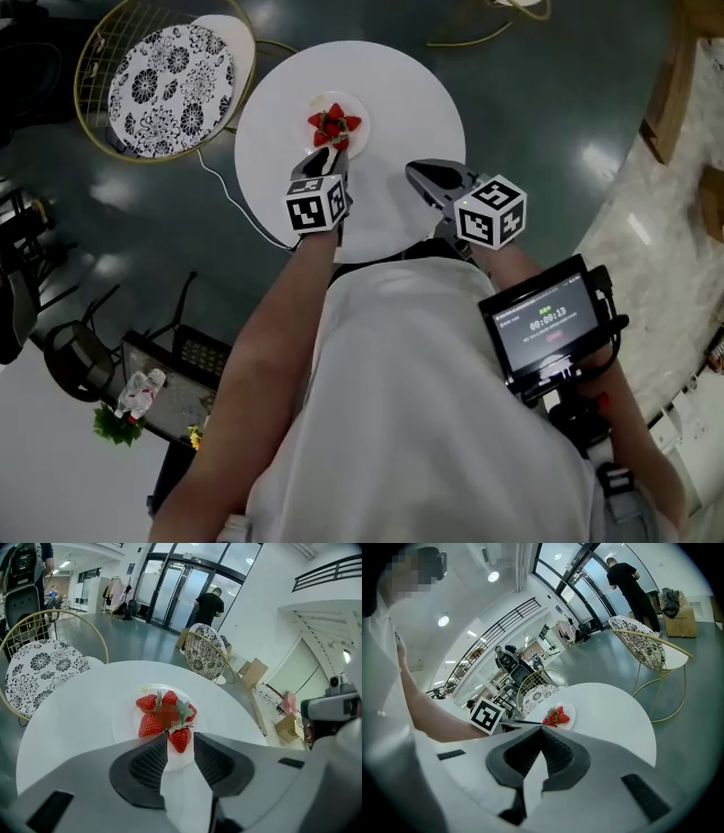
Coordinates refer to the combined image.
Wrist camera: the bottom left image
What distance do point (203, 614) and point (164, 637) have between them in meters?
1.49

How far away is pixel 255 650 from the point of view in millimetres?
2562

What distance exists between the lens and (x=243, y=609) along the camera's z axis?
81.68 inches

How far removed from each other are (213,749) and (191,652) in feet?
2.28

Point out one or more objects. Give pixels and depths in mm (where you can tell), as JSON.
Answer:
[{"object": "plate", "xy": [127, 715], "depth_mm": 133}, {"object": "table", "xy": [69, 715]}]

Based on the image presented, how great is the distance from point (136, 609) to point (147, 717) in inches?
175.17

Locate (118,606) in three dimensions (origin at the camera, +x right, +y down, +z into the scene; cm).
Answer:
(-213.0, -278.1, 243.7)

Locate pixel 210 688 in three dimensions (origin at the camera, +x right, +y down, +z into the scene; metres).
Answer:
(0.090, 0.000, 0.293)

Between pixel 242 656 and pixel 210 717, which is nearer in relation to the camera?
pixel 210 717

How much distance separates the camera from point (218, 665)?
1.867 feet

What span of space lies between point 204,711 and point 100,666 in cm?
25.4

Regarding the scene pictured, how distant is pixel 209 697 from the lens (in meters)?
0.26

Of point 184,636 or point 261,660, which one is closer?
point 184,636

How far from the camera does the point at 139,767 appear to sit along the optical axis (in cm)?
6.2

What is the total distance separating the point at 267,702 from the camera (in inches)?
113.19

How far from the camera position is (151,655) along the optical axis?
1903mm

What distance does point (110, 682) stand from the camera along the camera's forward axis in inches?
6.62

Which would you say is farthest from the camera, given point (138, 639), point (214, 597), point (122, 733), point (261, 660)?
point (261, 660)
